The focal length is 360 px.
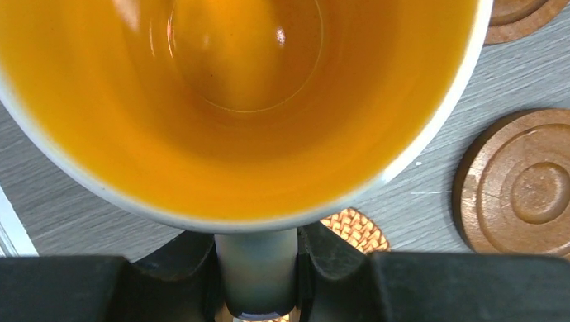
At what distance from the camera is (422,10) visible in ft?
0.255

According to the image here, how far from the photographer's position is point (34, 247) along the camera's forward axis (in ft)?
0.703

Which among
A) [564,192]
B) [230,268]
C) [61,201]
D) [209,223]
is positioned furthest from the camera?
[564,192]

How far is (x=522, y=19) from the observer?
0.687ft

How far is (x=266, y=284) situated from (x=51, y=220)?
18.6 centimetres

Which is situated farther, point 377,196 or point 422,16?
point 377,196

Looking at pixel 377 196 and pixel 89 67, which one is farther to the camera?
pixel 377 196

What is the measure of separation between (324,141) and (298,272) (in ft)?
0.111

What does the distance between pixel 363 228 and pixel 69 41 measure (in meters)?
0.193

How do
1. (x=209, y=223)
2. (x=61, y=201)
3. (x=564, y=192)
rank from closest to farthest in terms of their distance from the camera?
(x=209, y=223), (x=61, y=201), (x=564, y=192)

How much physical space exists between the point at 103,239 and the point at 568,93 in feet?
1.008

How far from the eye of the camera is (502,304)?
32 mm

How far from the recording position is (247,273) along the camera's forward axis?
0.292 feet

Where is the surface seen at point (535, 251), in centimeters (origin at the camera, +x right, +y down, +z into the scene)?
(16.3, 5.9, 24.0)

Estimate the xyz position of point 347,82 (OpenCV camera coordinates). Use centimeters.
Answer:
(1.8, -2.3, 10.6)

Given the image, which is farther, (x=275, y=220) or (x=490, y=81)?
(x=490, y=81)

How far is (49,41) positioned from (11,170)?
0.589 ft

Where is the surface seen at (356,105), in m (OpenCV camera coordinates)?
(0.019, -0.015, 0.094)

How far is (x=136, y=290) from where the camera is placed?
0.136 feet

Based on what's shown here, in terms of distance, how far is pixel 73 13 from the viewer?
0.264 feet

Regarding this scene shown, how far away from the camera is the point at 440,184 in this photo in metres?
0.234

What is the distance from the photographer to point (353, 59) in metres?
0.109

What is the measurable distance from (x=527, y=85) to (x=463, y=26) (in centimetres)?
20.3
